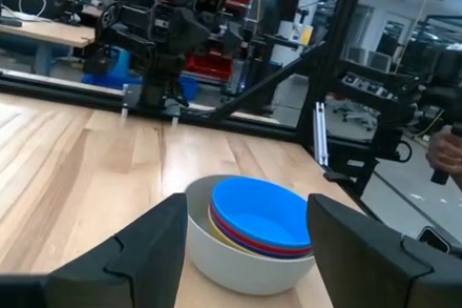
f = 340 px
Operator: what in-plane offset gets the end effector aligned with the bowls near (250, 240) in the wrist cam view
(in millimetres)
Robot: 19 to the right, 129 down
Operator: What's the forward offset of the bowls near (250, 240) from the fingertips along the tool axis? (in millimetres) Digits only.
Robot: 173
